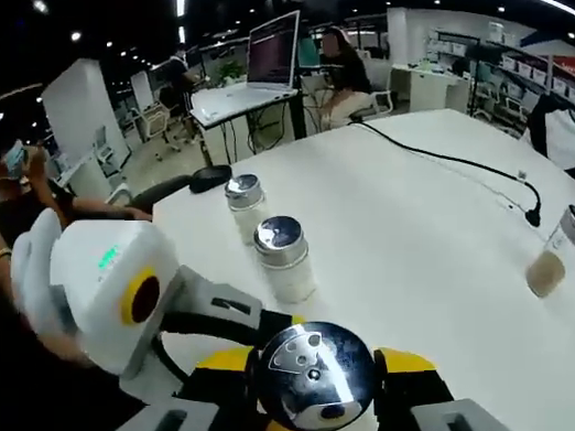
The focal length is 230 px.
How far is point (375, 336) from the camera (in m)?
0.21
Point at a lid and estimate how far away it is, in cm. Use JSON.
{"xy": [243, 192], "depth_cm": 25.5}
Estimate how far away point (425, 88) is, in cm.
239.1
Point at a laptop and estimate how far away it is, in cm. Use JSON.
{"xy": [243, 98], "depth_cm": 55.4}
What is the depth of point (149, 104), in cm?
319.9
